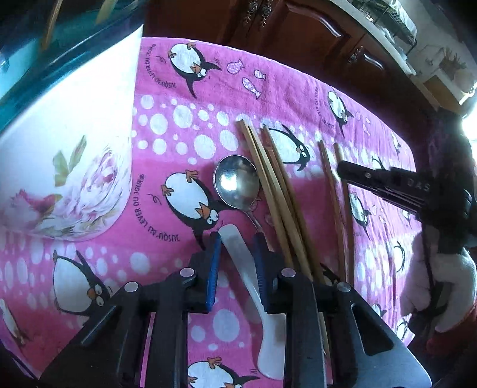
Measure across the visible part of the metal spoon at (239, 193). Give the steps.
Real span: about 3.3 cm
Edge pixels: (218, 195), (258, 193)
Span in the image = sqrt((258 - 218)^2 + (195 - 193)^2) = 40 px
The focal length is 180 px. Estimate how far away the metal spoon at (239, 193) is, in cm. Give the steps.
Depth = focal length * real span / span in the image = 180 * 3.3 / 40 = 14.8 cm
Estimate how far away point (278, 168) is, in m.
0.160
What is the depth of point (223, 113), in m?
0.166
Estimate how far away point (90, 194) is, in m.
0.057
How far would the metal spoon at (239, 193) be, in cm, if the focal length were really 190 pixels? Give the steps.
Depth = focal length * real span / span in the image = 190 * 3.3 / 40 = 15.7 cm
